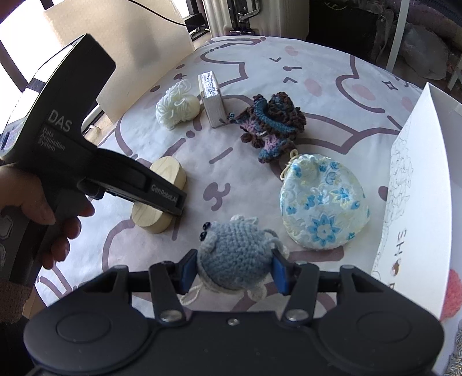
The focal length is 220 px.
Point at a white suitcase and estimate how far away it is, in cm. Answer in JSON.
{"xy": [286, 18], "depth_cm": 39.2}
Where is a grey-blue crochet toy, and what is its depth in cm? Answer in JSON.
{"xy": [234, 256], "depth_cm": 11.5}
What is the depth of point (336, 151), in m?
0.24
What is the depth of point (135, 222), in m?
0.22
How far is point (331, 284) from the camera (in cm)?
8.3
